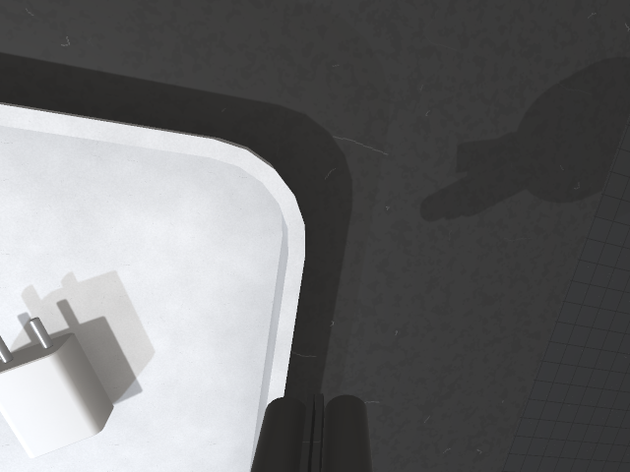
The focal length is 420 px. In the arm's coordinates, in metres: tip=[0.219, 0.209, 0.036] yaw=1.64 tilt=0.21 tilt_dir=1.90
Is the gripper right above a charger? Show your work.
Charger: pixel (47, 391)
Going straight down, the gripper lands at: (292, 313)
Offset right in the image ≈ -0.116 m
Offset up in the image ≈ -0.031 m
Image right, in the arm's axes = (cos(yaw), sin(yaw)) = (cos(1.64), sin(1.64)) = (-0.069, 0.998)
Image up, in the arm's axes = (-sin(yaw), cos(yaw)) = (-0.998, -0.069)
Move = offset right × image right + offset up × image up = -0.116 × (-0.069, 0.998) + (-0.031) × (-0.998, -0.069) = (0.039, -0.114) m
Goal = tip + move = (0.219, 0.209) + (0.039, -0.114) = (0.258, 0.095) m
Length of the move = √(0.039² + (-0.114)²) = 0.120 m
Lined up (within 0.02 m)? 0.120 ≥ 0.02, so no
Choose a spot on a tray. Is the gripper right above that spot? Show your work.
Tray: pixel (110, 275)
Going straight down, the gripper lands at: (292, 313)
Offset right in the image ≈ -0.089 m
Offset up in the image ≈ 0.016 m
Image right, in the arm's axes = (cos(yaw), sin(yaw)) = (cos(1.64), sin(1.64)) = (-0.069, 0.998)
Image up, in the arm's axes = (-sin(yaw), cos(yaw)) = (-0.998, -0.069)
Move = offset right × image right + offset up × image up = -0.089 × (-0.069, 0.998) + 0.016 × (-0.998, -0.069) = (-0.010, -0.090) m
Goal = tip + move = (0.219, 0.209) + (-0.010, -0.090) = (0.209, 0.119) m
Length of the move = √((-0.010)² + (-0.090)²) = 0.091 m
Lined up (within 0.02 m)? 0.091 ≥ 0.02, so no
